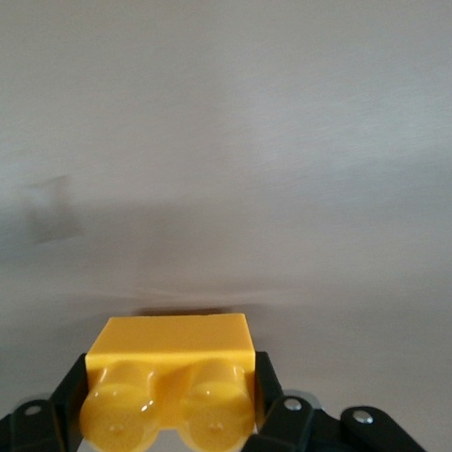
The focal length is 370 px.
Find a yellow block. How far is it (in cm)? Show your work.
Position in the image: (177, 372)
Endpoints: (88, 382), (252, 382)
Apparent size = 252 - 88 = 164 px
Real size ~ 6.0 cm
Distance = focal length * real size / apparent size = 370 * 6.0 / 164 = 13.5 cm
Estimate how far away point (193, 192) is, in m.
0.176
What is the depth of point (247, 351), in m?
0.133
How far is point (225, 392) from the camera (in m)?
0.117
